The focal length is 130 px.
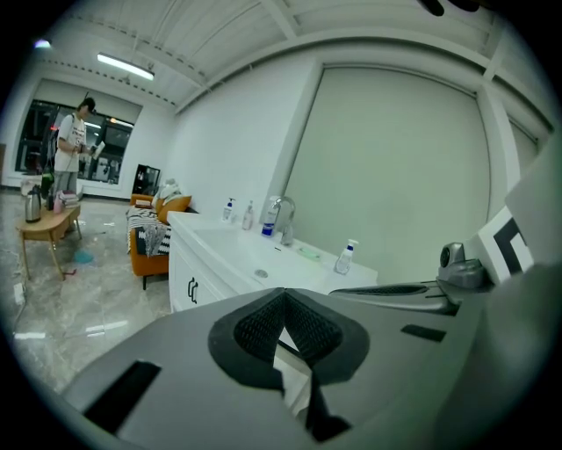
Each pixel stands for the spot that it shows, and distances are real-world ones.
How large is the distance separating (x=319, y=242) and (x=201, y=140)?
1944 millimetres

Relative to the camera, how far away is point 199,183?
134.7 centimetres

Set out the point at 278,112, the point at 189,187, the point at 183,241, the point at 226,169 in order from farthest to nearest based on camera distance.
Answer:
the point at 189,187
the point at 226,169
the point at 278,112
the point at 183,241

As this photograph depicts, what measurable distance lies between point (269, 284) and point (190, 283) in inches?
13.86

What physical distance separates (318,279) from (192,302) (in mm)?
589

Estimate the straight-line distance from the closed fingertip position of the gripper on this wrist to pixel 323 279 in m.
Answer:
0.446

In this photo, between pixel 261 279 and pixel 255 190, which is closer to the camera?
pixel 261 279

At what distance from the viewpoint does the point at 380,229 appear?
704 millimetres

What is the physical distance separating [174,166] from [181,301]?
243.5 cm

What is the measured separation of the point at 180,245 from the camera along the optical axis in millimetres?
546

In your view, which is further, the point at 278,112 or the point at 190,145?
the point at 190,145

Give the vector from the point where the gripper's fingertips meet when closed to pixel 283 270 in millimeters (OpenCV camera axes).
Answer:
(-11, 183, 535)

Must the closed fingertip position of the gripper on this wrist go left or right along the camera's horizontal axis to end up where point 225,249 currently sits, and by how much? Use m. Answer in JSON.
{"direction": "left", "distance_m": 0.332}

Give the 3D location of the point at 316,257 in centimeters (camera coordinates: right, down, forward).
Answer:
(16.0, 16.5, 62.6)

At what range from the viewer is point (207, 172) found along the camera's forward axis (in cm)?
127.9

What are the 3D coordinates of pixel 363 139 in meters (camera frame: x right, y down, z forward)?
(0.550, -0.583, 0.752)

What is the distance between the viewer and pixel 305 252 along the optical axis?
25.43 inches

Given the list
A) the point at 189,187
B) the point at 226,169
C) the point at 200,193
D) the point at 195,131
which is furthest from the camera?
the point at 195,131

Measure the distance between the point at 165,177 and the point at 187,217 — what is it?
8.606 feet

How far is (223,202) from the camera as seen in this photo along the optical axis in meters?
1.105

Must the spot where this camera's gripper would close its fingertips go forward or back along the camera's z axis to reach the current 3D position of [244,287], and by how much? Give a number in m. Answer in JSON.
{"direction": "forward", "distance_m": 0.183}

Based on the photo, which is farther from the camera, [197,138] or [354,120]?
[197,138]

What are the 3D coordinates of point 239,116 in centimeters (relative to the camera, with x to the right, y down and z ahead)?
(-46.1, -110.8, 112.2)

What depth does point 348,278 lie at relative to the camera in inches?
21.35

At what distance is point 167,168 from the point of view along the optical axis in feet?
7.077

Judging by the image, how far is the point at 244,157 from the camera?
102.0 centimetres

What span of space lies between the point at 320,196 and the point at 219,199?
2.868 feet
